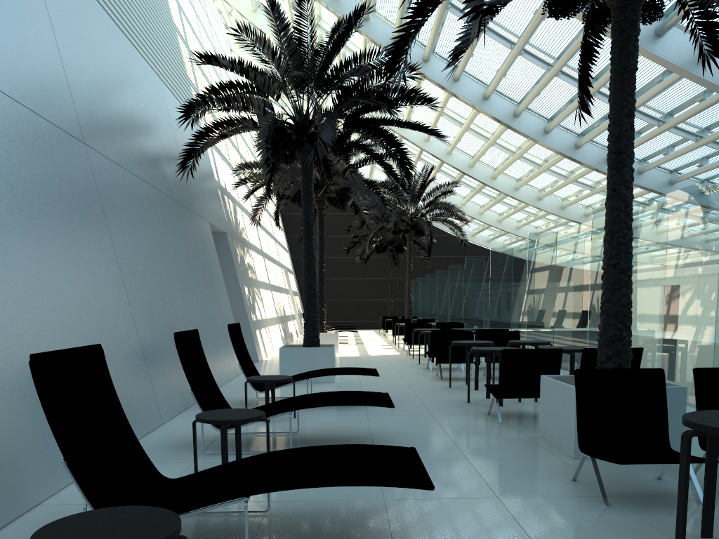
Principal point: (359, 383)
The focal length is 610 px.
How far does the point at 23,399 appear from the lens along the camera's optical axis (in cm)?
444

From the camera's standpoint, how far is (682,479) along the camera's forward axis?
3.18m

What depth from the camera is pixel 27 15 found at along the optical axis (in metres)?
6.09

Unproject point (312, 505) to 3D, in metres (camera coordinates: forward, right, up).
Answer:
(4.26, -0.33, -0.85)

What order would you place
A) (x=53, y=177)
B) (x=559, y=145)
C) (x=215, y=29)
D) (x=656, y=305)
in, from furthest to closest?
(x=215, y=29) → (x=559, y=145) → (x=656, y=305) → (x=53, y=177)

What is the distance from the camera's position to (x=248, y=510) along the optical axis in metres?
4.10

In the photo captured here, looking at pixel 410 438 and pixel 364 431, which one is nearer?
pixel 410 438

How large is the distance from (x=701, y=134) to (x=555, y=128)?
154 inches

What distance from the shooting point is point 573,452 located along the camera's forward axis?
549cm

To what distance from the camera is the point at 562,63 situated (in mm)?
13151

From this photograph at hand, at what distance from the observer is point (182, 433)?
6.76 metres

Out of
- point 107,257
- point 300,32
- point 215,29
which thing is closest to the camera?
point 107,257

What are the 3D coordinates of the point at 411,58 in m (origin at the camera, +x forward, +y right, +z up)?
(16.54, 1.41, 8.78)

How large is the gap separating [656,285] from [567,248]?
10.3 feet

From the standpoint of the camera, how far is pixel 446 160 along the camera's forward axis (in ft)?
74.7

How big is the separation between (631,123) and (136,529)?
18.2ft

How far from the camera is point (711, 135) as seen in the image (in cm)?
1360

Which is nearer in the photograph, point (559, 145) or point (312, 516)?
point (312, 516)

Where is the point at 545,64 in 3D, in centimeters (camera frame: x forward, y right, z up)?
(1385, 420, 721)

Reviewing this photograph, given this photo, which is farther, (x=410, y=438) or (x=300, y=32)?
(x=300, y=32)

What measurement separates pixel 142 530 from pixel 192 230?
9802 mm

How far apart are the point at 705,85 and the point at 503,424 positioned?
335 inches

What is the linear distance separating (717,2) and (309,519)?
699 centimetres
